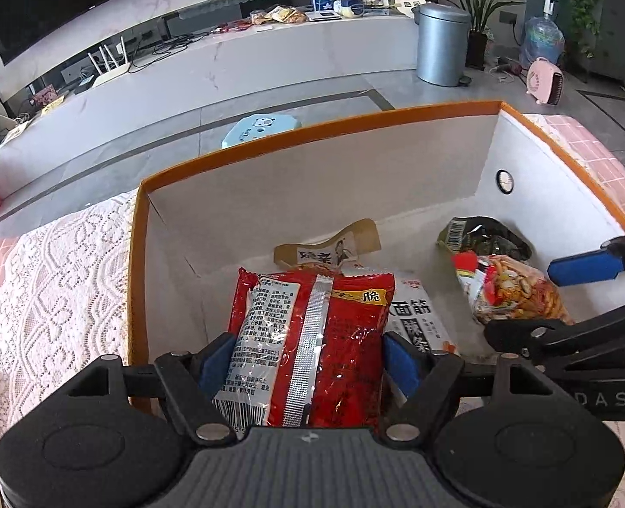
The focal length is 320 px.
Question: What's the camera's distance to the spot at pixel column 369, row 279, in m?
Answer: ~0.163 m

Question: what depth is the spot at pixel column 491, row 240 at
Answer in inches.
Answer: ~9.2 in

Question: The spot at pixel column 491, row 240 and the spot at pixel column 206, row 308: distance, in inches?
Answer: ~9.4 in

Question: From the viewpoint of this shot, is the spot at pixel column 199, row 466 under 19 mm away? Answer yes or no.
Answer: No

